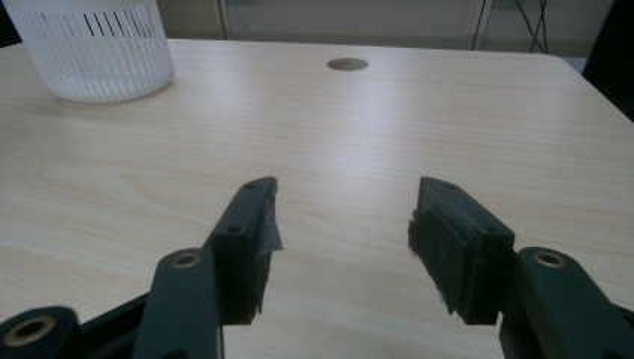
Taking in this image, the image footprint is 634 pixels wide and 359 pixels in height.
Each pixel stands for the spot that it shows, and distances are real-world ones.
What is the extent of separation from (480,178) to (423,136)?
0.064m

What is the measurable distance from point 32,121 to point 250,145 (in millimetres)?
212

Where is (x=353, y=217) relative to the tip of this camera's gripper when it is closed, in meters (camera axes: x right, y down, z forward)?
(0.014, 0.017, 0.085)

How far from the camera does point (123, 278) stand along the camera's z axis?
0.161 metres

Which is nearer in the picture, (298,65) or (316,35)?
(298,65)

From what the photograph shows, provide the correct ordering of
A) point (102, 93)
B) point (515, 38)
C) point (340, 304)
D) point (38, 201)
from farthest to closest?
point (515, 38), point (102, 93), point (38, 201), point (340, 304)

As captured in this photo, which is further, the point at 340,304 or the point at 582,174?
the point at 582,174

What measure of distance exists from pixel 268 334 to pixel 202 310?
9.6 cm

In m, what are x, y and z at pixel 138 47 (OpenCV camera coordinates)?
(-0.171, -0.127, 0.311)

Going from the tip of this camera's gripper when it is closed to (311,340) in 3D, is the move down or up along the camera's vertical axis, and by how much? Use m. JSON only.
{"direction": "down", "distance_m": 0.062}

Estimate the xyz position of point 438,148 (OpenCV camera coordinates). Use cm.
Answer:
(9.8, -2.4, 26.0)

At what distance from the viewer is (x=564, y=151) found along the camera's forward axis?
0.257 m

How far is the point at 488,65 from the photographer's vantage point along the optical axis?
419 millimetres

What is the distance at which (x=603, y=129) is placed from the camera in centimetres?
28.6

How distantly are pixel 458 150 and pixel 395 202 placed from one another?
0.089 meters

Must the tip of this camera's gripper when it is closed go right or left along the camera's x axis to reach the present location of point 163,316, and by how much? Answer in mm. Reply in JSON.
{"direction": "left", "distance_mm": 34}

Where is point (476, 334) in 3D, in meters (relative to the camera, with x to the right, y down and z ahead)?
(0.068, 0.066, 0.138)

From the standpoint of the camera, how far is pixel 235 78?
1.258ft

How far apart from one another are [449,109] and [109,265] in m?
0.301

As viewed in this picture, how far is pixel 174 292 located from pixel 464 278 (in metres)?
0.060

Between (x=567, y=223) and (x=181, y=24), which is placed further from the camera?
(x=181, y=24)

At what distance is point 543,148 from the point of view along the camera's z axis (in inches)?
10.22

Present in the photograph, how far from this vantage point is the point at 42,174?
0.233m

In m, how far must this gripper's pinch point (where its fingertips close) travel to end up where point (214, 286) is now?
0.060

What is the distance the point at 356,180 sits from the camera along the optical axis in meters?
0.227

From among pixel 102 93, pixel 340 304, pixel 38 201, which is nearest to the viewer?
pixel 340 304

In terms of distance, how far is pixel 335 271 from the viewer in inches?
6.49
